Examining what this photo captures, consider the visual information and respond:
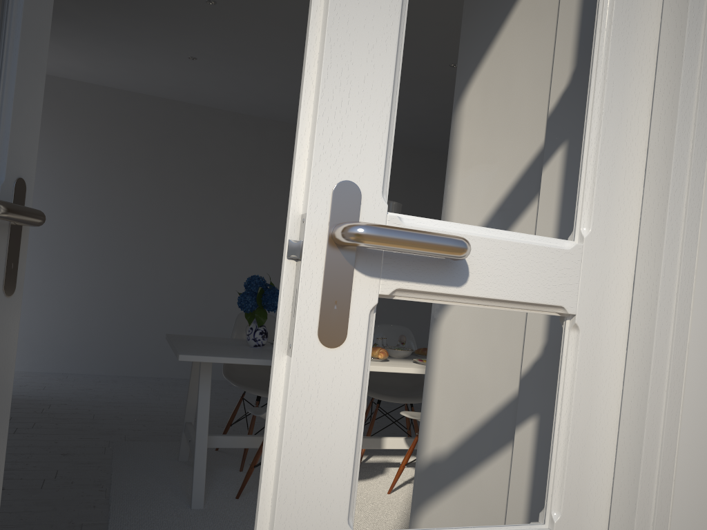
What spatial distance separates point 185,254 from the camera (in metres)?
5.74

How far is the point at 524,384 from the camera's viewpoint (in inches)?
51.6

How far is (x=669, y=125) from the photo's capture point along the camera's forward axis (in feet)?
3.07

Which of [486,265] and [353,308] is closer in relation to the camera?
[353,308]

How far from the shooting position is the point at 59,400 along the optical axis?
4340mm

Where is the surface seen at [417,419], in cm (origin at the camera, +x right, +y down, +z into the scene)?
(29, 59, 278)

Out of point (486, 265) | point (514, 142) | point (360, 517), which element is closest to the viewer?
point (486, 265)

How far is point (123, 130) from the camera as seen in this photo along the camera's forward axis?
5510mm

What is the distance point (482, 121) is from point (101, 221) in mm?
4625

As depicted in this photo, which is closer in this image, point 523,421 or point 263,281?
point 523,421

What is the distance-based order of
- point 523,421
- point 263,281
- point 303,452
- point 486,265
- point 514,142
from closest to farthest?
point 303,452 < point 486,265 < point 523,421 < point 514,142 < point 263,281

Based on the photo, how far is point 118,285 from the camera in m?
5.54

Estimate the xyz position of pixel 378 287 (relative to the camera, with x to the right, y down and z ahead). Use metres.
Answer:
(0.03, 0.00, 0.82)

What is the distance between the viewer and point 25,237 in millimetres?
1160

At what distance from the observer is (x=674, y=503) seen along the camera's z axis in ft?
3.10

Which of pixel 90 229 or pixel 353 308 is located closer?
pixel 353 308

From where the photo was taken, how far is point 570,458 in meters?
0.94

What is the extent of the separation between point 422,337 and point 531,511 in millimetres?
5408

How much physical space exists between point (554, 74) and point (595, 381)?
711mm

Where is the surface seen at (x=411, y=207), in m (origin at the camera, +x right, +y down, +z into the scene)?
(0.62, -0.87, 6.54)

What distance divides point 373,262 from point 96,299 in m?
5.22

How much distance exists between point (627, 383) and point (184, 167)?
531 cm

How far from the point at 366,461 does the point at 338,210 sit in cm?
301
